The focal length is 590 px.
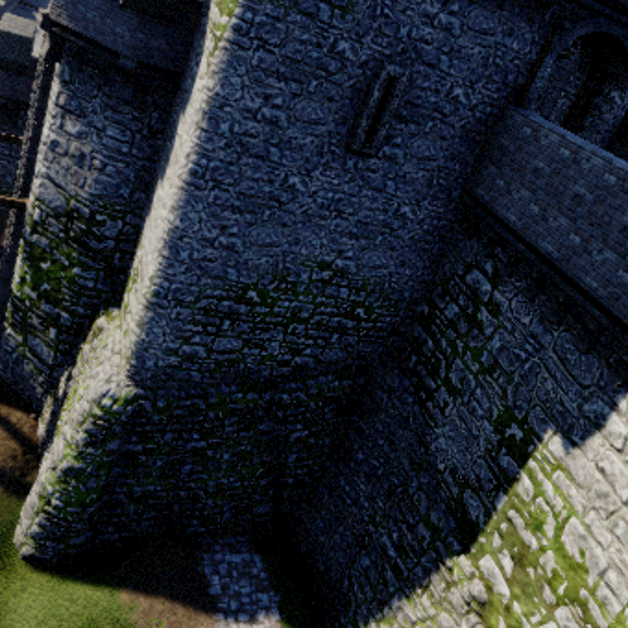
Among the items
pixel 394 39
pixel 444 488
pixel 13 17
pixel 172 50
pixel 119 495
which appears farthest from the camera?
pixel 13 17

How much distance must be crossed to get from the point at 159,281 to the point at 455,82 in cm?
941

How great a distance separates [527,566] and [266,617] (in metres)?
8.37

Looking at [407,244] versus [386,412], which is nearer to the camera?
[407,244]

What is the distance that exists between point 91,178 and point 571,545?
52.6 feet

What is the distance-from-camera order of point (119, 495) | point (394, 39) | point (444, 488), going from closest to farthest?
point (394, 39) < point (444, 488) < point (119, 495)

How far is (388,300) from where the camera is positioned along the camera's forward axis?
1841 centimetres

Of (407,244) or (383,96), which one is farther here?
(407,244)

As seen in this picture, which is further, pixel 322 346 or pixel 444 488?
pixel 322 346

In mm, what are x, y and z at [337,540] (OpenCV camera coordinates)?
(739, 6806, 19948)

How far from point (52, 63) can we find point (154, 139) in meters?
5.02

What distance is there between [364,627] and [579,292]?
444 inches

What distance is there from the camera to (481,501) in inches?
620

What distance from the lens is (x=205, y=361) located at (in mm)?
17771

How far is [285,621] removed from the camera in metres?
19.2

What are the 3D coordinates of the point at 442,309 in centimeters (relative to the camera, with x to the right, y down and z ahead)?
(383, -27, 1776)

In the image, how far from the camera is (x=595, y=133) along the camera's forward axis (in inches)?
666

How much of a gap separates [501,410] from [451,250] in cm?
488

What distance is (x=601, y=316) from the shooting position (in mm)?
12324

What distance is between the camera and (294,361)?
1878cm

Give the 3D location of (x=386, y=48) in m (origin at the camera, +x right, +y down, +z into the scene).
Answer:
(1.79, -6.50, 13.52)

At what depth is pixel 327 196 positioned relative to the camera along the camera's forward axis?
15577 millimetres

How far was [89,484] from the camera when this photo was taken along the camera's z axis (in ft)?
58.1
